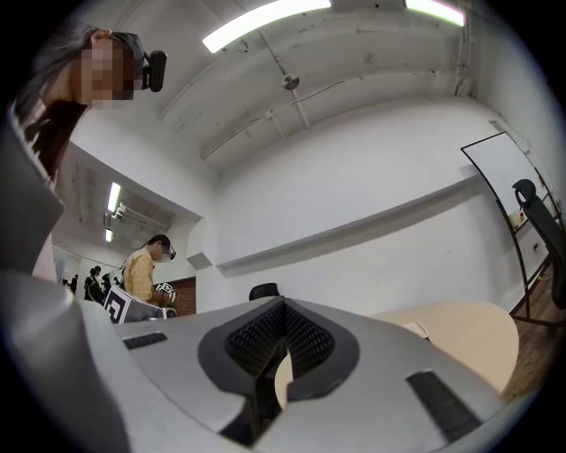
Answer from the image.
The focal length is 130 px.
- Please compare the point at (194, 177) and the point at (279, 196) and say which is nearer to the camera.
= point at (279, 196)
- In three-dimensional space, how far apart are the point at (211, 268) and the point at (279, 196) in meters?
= 1.10
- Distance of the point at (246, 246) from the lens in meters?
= 1.30
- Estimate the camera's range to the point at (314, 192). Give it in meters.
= 1.19
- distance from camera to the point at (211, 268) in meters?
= 1.37
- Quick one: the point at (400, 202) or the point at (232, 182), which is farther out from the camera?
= point at (232, 182)
